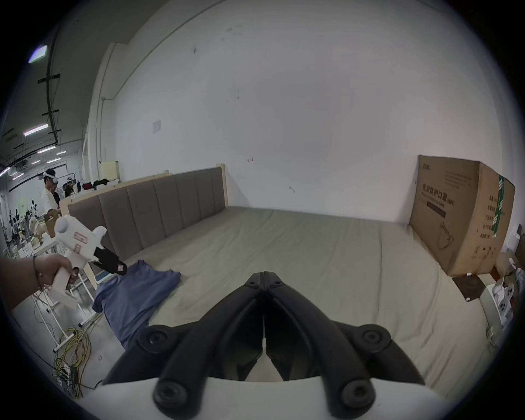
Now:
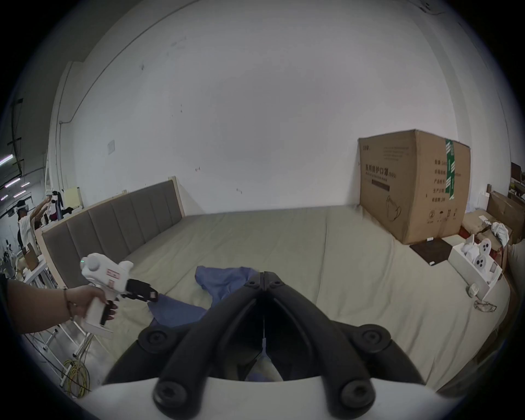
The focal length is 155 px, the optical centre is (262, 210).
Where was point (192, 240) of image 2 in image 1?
[239, 235]
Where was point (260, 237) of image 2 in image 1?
[315, 245]
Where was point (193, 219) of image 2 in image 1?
[238, 211]
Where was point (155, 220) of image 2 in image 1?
[198, 206]
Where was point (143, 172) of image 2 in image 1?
[189, 155]
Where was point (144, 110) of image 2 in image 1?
[196, 93]
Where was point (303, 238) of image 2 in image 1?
[359, 253]
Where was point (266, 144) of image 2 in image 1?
[327, 145]
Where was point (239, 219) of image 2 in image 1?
[290, 220]
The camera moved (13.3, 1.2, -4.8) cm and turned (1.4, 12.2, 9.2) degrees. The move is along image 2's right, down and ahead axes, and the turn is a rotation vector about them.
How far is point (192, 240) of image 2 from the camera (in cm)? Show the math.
Same point in image 1: (239, 235)
Lens distortion: too large to triangulate
Estimated depth ≈ 82.9 cm
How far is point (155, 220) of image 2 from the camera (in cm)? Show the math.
Same point in image 1: (198, 206)
Lens distortion: too large to triangulate
Estimated depth ≈ 98.6 cm
